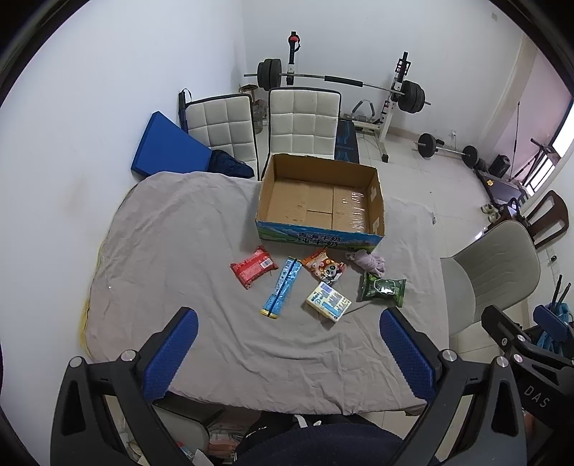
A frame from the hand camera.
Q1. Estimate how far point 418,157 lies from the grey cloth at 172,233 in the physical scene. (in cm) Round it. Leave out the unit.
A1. 231

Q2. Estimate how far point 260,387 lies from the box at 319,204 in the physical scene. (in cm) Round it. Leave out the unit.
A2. 46

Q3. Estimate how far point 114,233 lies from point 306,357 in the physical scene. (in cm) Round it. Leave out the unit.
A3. 64

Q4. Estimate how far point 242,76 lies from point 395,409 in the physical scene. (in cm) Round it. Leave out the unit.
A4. 249

